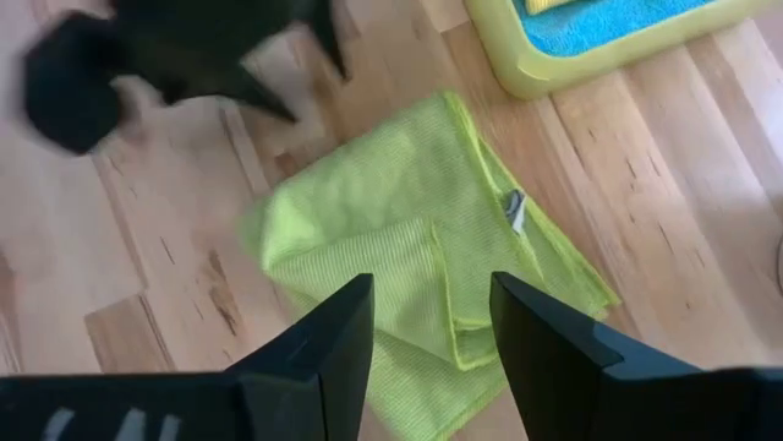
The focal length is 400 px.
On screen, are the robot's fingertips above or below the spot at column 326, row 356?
The robot's fingertips appear above the spot at column 326, row 356 in the photo.
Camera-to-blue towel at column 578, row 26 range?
Depth: 21.5 cm.
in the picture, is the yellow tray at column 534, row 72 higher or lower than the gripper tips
In the picture, the yellow tray at column 534, row 72 appears higher than the gripper tips.
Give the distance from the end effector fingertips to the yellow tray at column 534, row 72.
It's 13.0 cm.
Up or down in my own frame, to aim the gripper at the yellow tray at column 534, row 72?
It's up.
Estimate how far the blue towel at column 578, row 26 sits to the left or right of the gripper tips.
From here, 8.8 cm right.
